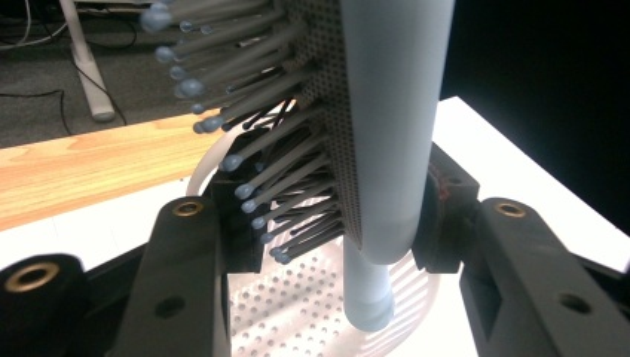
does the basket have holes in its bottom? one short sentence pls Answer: Yes, the bottom of the basket is perforated with holes.
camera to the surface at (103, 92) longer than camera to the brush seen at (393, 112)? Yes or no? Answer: yes
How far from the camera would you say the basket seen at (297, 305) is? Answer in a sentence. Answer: The basket seen at (297, 305) sits about 22.3 cm away.
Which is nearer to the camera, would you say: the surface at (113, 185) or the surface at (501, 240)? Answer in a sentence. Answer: The surface at (501, 240) is nearer.
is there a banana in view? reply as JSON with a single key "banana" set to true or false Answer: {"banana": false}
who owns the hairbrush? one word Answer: Unknown
